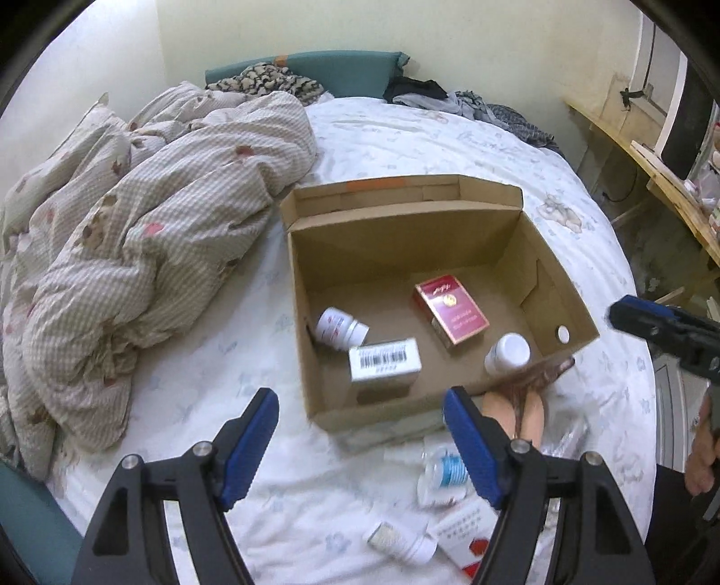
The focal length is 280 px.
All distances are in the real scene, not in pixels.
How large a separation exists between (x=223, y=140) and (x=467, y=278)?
0.385m

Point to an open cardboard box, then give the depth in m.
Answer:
(558, 270), 0.247 m

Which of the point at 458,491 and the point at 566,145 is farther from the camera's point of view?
the point at 566,145

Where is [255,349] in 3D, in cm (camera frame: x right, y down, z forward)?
(-12.2, 3.8, 30.2)

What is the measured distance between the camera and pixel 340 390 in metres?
0.279

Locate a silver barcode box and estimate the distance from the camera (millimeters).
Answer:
(385,367), 215 millimeters

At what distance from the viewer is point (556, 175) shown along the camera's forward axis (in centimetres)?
53.2

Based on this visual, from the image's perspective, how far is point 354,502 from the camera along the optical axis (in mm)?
216

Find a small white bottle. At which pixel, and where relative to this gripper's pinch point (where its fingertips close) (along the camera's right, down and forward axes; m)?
(401,540), offset (0.032, 0.147, 0.040)

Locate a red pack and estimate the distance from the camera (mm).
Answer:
(451, 309), 301 mm

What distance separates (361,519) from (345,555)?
0.139 feet

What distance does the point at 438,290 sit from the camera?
315 mm

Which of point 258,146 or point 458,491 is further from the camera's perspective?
point 258,146

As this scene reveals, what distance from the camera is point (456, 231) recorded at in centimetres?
30.2

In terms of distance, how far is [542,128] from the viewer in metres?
0.723

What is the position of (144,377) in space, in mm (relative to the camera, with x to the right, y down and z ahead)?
(-280, 78, 272)

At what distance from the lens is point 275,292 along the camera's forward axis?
343 millimetres

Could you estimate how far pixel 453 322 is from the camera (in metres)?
0.293

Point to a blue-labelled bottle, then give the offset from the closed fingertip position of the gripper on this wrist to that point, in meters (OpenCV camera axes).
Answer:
(443, 475), offset (0.066, 0.091, 0.059)

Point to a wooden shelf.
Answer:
(653,171)

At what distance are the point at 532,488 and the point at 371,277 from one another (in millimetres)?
309

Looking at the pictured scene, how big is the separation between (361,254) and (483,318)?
0.156 m

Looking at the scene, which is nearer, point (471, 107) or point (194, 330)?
point (194, 330)
